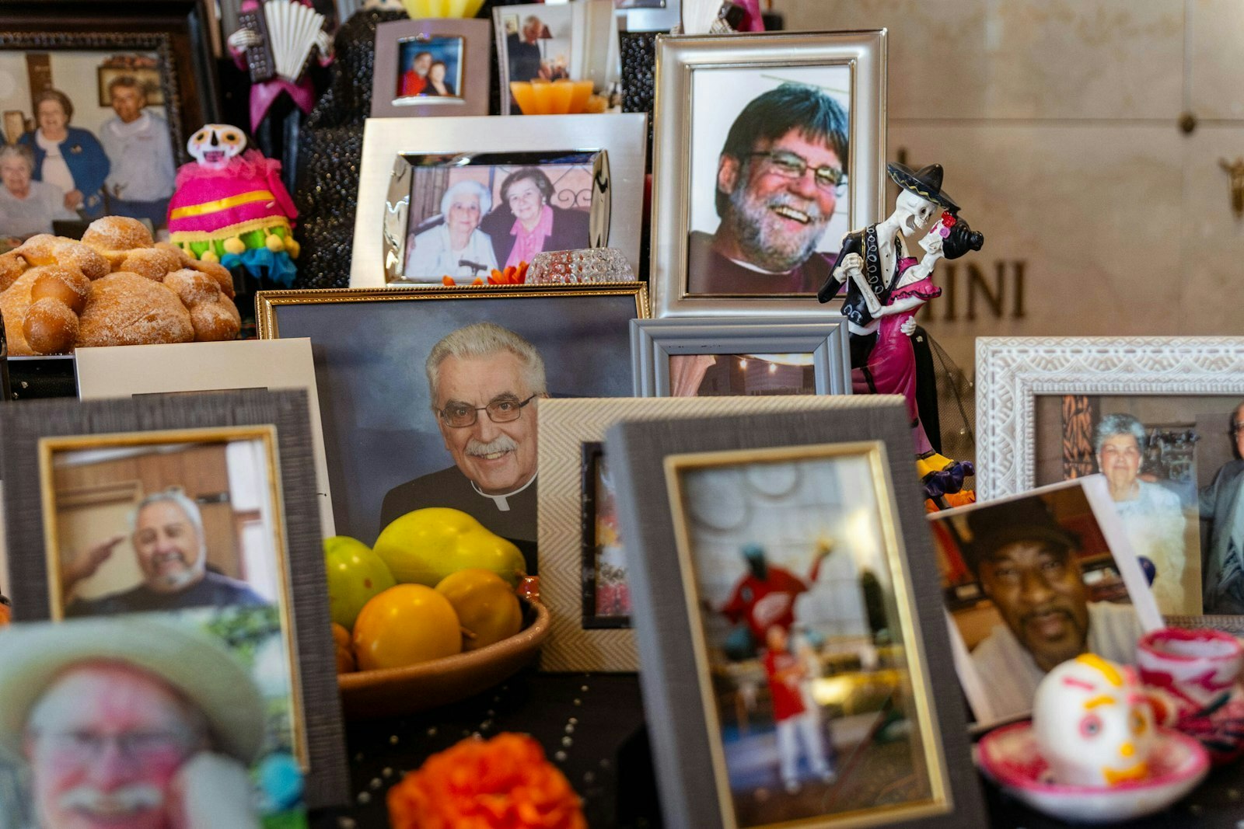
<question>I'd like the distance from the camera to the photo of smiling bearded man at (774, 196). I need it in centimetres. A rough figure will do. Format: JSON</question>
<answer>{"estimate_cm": 107}</answer>
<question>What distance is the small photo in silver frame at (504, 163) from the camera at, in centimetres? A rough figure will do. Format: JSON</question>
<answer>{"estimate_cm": 118}</answer>
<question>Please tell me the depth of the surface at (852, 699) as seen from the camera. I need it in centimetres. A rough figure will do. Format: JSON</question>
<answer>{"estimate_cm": 59}</answer>
